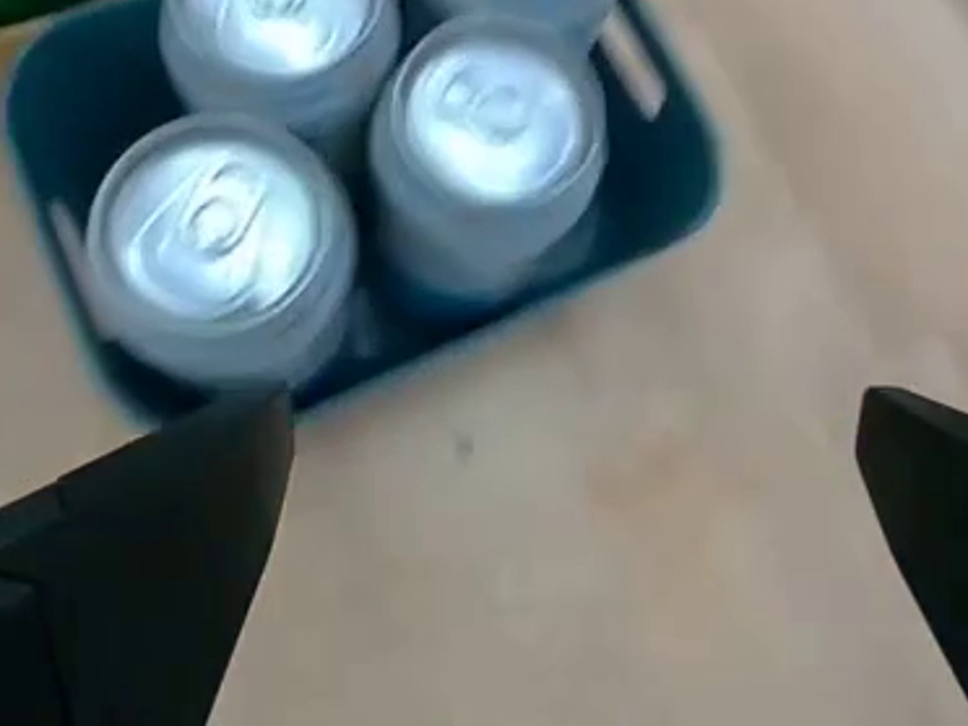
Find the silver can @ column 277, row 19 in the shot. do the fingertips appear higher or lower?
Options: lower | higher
lower
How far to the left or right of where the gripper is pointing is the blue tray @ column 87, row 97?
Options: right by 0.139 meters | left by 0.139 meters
left by 0.139 meters
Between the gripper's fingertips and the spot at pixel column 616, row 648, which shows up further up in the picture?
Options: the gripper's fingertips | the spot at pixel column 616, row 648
the gripper's fingertips
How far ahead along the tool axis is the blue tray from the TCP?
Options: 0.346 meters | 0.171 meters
0.171 meters
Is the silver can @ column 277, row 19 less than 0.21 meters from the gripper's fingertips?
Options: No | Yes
Yes
